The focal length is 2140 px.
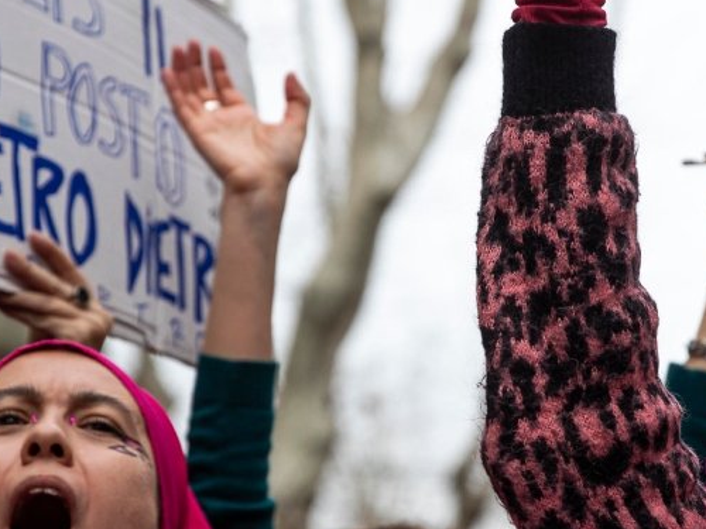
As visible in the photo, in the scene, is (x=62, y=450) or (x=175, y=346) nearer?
(x=62, y=450)

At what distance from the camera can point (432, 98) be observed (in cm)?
815

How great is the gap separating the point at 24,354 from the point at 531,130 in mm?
1268

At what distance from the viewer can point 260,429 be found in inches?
150

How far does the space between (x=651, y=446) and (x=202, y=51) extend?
2.44 meters

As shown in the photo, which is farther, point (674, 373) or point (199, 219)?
point (199, 219)

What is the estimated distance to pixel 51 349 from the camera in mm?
3503

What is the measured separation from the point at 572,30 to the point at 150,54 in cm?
223

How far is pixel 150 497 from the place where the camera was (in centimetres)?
331

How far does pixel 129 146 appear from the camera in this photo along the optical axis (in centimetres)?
447

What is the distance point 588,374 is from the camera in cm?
234

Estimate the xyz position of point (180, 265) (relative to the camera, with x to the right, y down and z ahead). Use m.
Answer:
(-0.36, 0.00, 4.50)

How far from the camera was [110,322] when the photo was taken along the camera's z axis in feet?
13.5

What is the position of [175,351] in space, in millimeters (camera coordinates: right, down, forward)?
(-365, 180, 4436)

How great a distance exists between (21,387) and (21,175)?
90 cm

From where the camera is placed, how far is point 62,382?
3.37 metres

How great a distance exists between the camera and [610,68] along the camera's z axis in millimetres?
2526

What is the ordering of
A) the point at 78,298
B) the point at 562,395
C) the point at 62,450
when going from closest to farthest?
the point at 562,395, the point at 62,450, the point at 78,298

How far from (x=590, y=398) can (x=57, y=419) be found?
3.98 ft

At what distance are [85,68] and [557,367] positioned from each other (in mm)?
2265

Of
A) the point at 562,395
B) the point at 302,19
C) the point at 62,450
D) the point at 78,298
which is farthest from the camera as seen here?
the point at 302,19

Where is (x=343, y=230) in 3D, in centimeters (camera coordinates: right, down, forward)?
(-3, -13, 793)
